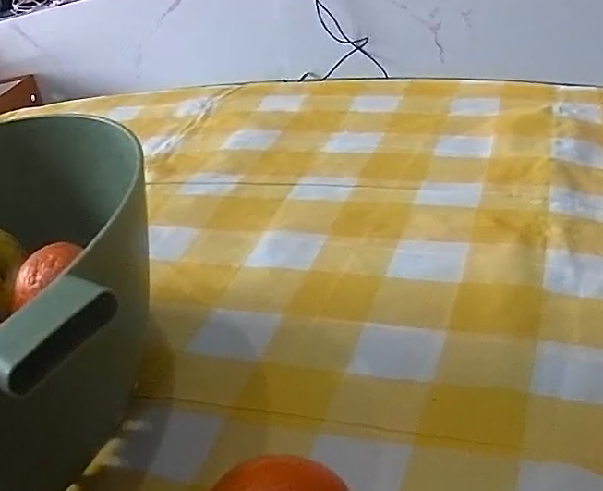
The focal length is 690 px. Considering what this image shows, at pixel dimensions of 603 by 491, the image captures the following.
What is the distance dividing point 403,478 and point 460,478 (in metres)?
0.017

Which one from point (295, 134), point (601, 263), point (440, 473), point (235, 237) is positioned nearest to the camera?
point (440, 473)

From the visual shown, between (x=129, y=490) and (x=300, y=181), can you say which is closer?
(x=129, y=490)

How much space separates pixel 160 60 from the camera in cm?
182.3

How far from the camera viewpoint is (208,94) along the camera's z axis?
0.497 metres

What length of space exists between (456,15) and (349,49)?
0.906 ft

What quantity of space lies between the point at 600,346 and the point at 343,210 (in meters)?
0.142

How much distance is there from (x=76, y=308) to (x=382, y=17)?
1.577 metres

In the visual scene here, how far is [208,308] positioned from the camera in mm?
276

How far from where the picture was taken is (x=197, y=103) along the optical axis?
0.486 meters

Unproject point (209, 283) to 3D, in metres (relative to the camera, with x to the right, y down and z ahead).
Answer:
(-0.039, 0.016, 0.292)

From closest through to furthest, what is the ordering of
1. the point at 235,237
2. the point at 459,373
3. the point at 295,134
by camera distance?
1. the point at 459,373
2. the point at 235,237
3. the point at 295,134

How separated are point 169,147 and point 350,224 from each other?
0.162 metres

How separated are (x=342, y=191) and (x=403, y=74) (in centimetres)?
139.0

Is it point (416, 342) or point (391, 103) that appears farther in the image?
point (391, 103)

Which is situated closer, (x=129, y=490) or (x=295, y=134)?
(x=129, y=490)

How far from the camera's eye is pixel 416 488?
7.34 inches

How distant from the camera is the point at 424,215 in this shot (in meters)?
0.311

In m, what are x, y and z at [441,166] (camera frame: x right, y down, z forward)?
(0.071, -0.042, 0.351)

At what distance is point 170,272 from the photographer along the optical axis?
0.304 metres

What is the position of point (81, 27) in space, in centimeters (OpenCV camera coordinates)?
(-60.6, -63.9, 183.3)

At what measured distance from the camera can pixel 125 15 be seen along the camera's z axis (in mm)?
1777

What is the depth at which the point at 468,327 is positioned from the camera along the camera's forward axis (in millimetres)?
243
